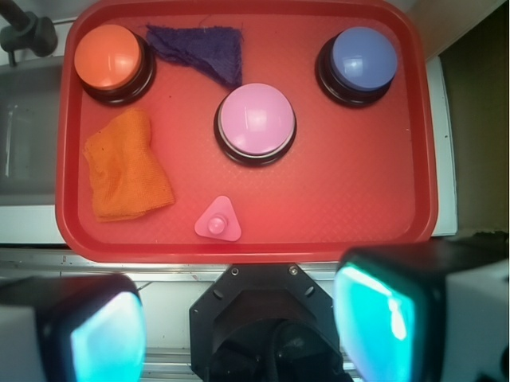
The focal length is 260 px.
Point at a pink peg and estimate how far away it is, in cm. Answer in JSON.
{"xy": [217, 220], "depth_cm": 26.8}
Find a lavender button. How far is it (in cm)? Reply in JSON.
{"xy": [362, 58], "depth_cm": 26.0}
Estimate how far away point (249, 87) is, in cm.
25.8
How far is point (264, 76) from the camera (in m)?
0.289
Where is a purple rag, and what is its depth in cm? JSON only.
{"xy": [203, 48], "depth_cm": 27.5}
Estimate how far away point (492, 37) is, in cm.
22.5
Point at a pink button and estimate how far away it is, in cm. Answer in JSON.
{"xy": [256, 119], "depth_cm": 25.4}
